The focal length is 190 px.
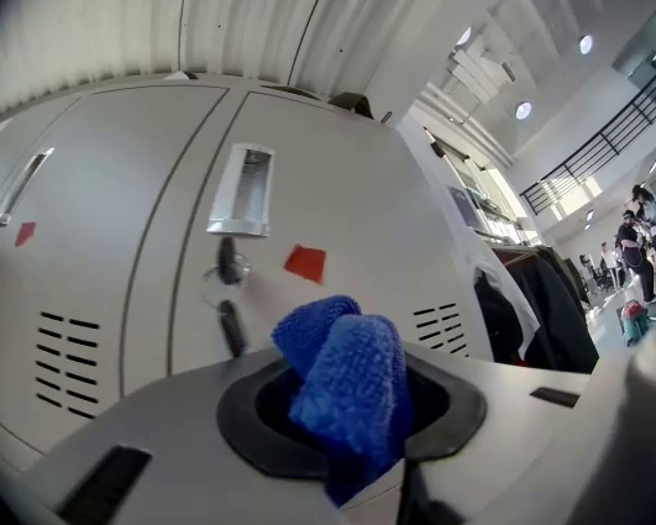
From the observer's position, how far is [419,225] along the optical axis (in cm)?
20.2

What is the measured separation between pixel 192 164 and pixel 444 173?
1.888m

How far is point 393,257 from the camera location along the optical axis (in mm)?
166

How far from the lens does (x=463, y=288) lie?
186 millimetres

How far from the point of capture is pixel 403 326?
139mm

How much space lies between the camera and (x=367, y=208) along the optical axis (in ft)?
0.594

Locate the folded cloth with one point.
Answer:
(350, 382)

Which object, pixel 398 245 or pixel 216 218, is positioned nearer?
pixel 216 218

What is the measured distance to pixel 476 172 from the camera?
10.718ft

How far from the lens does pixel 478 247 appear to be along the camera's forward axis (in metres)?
0.630

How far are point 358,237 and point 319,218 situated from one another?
0.038 metres

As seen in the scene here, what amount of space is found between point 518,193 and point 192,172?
6807mm

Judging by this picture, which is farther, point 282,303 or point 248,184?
point 248,184

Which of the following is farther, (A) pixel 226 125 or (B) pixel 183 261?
(A) pixel 226 125

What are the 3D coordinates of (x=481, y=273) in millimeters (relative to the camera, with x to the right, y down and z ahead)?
(566, 49, 562)

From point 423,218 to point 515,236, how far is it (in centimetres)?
431.8

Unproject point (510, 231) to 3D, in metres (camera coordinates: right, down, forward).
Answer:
(3.457, -0.549, 2.558)

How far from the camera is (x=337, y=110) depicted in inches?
10.37
